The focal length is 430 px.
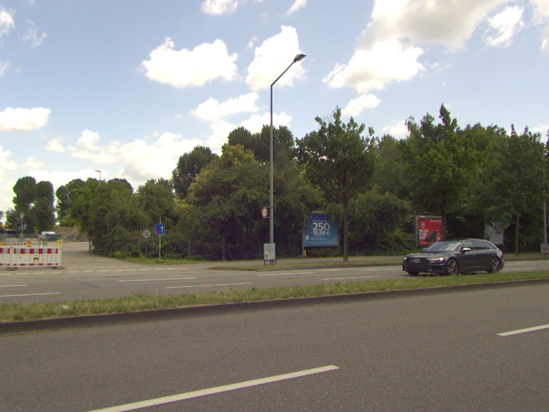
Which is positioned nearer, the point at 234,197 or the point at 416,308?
the point at 416,308

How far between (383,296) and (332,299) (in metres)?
1.34

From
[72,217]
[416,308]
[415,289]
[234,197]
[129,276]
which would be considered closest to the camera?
[416,308]

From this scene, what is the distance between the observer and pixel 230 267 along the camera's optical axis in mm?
19639

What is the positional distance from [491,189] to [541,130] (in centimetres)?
980

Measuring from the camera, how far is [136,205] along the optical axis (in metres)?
35.5

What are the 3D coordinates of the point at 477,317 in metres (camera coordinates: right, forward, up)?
(3.40, 7.71, -1.83)

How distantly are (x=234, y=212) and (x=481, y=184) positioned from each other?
2227 cm

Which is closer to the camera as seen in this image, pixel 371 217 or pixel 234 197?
pixel 234 197

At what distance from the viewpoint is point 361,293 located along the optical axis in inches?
375

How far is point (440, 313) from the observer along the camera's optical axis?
26.1ft

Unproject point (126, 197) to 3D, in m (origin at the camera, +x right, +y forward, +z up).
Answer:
(-13.03, 36.93, 0.72)

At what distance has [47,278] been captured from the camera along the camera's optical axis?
1333 cm

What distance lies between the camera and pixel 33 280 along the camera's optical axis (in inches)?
507

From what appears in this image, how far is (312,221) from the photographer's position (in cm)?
3672

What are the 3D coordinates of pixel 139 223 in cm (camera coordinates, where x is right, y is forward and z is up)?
(-1171, 3640, -146)

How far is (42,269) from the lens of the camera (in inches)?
666

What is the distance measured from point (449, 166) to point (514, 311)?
23.5 metres

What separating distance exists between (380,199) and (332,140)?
1500 cm

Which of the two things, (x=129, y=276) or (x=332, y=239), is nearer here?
(x=129, y=276)

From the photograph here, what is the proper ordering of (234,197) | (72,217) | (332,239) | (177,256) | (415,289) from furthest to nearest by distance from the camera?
(72,217) → (332,239) → (234,197) → (177,256) → (415,289)

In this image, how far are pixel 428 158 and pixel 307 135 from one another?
10.6m

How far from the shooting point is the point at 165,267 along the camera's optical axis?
63.7 ft
